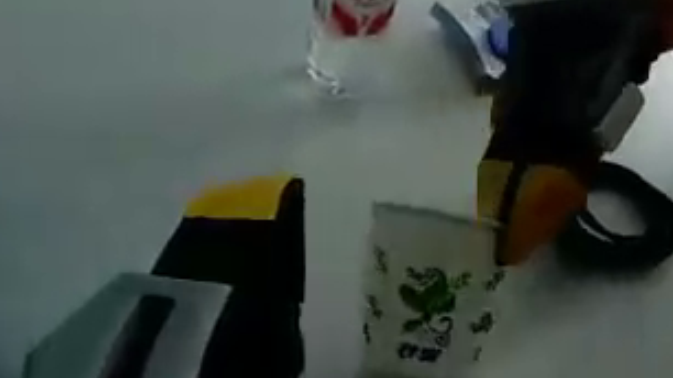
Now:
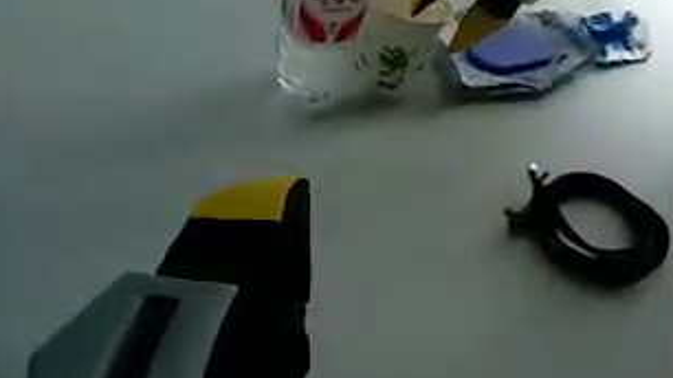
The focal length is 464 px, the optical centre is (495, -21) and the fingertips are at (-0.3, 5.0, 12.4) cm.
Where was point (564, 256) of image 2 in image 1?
[577, 244]
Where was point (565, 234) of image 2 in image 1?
[584, 218]
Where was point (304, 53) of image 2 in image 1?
[335, 46]
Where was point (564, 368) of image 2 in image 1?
[576, 352]
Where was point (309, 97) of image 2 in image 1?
[337, 88]
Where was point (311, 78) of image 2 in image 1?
[340, 69]
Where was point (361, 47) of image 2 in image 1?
[390, 40]
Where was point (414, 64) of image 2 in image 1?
[439, 56]
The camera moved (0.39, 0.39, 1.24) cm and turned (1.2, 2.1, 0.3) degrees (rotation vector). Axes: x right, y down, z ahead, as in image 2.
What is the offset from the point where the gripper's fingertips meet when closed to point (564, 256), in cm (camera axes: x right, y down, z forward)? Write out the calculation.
Match in image 1: (577, 244)
Lens distortion: too large to triangulate
Depth by eye ≈ 25.9 cm
Right of the camera ≈ 4.5 cm
Down from the camera ≈ 17.9 cm
From the fingertips = (right, down, depth) − fingertips = (4.5, 17.9, 25.9) − (-0.3, 5.0, 12.4) = (4.8, 12.9, 13.5) cm
Between the fingers? no
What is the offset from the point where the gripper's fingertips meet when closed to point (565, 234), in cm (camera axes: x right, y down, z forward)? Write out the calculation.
Match in image 1: (584, 218)
Lens distortion: too large to triangulate
Depth by eye ≈ 26.9 cm
Right of the camera ≈ 4.7 cm
Down from the camera ≈ 16.8 cm
From the fingertips = (right, down, depth) − fingertips = (4.7, 16.8, 26.9) − (-0.3, 5.0, 12.4) = (5.0, 11.8, 14.5) cm
Between the fingers? no
